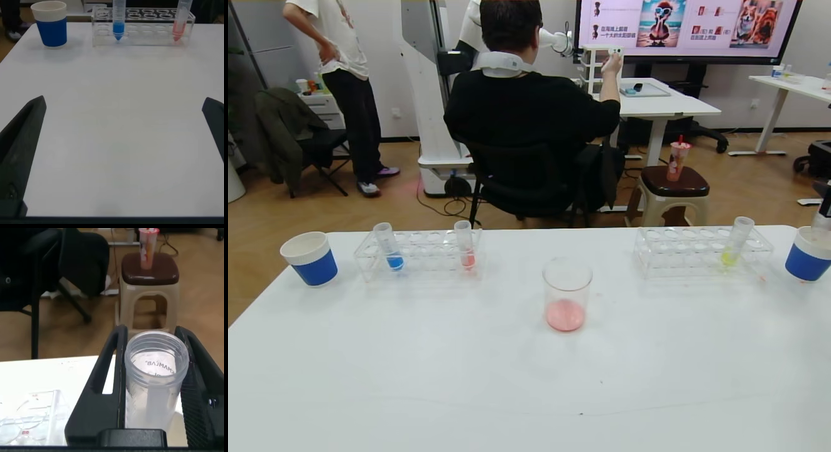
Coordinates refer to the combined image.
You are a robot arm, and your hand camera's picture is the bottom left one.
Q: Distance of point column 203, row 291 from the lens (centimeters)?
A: about 162.2 centimeters
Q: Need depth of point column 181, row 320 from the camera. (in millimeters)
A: about 1411 millimeters
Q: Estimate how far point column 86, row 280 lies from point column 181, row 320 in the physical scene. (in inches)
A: about 29.0 inches
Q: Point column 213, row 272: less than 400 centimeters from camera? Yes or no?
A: yes
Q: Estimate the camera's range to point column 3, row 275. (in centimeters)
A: about 79.7 centimeters
